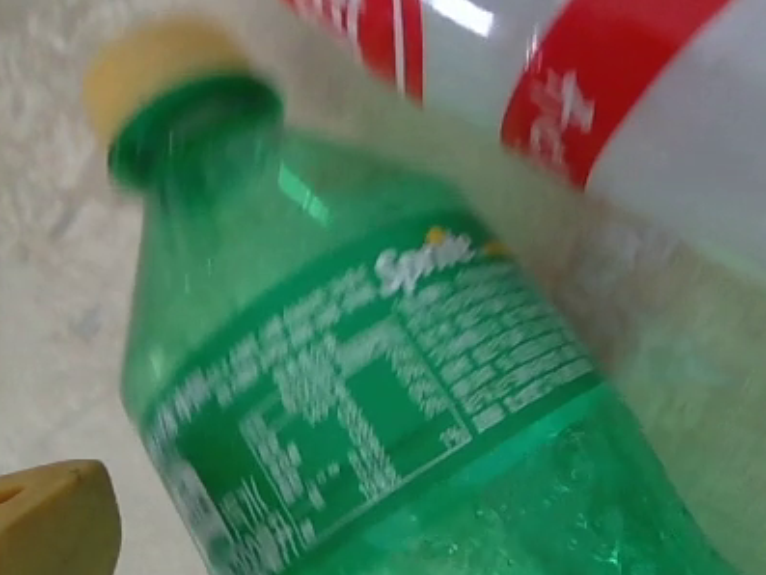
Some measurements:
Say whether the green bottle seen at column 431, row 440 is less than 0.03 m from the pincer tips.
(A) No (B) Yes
B

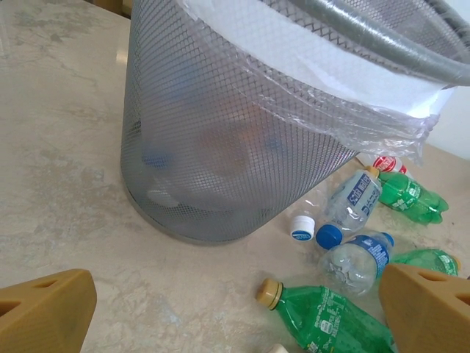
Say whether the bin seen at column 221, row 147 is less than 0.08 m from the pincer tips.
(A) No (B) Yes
A

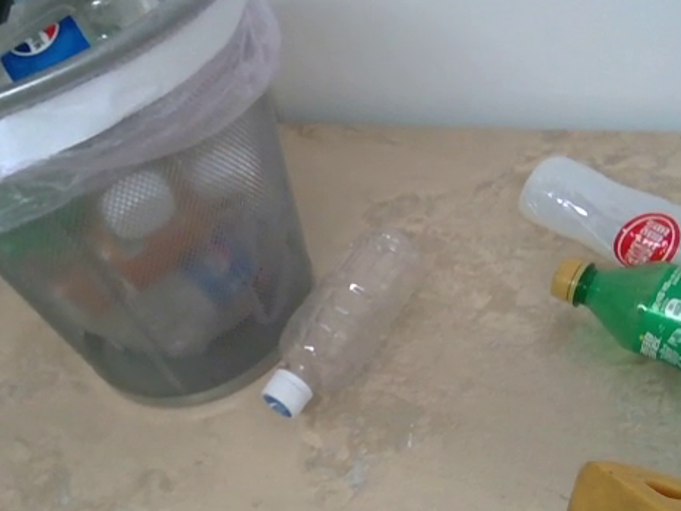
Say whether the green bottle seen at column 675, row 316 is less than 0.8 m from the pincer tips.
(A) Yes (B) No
A

